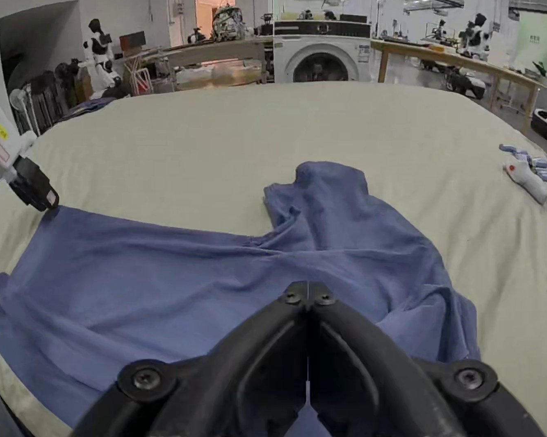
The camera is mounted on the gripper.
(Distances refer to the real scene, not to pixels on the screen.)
Calculate the distance from the spot at pixel (313, 37) to the spot at pixel (480, 293). Round it.
=> 141 centimetres
What's the camera depth reading for the spot at pixel (480, 293)? Round it.
=> 18 centimetres
Range to the spot at pixel (161, 25)? Round it.
=> 394 centimetres
What's the range from the camera to the spot at pixel (352, 286)? Round it.
=> 21 centimetres
Hey, which is nearer the camera, the spot at pixel (160, 297) or the spot at pixel (443, 37)?
=> The spot at pixel (160, 297)
How much further from the lens than the spot at pixel (441, 196) is the spot at pixel (313, 37)? Round it.
=> 74 centimetres
Distance, the spot at pixel (352, 286) to the spot at pixel (160, 297)? Round it.
=> 20 centimetres
